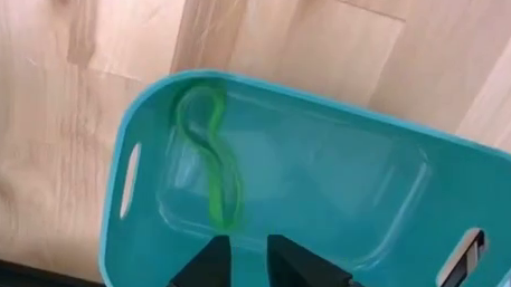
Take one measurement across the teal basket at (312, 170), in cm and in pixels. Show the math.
Actual size ~ 15.5 cm
Edges: (111, 171), (505, 281)
Size in pixels = sqrt((505 - 111)**2 + (281 - 171)**2) = 409 px
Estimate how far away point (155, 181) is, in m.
0.186
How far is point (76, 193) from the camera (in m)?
0.196
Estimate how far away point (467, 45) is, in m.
0.158
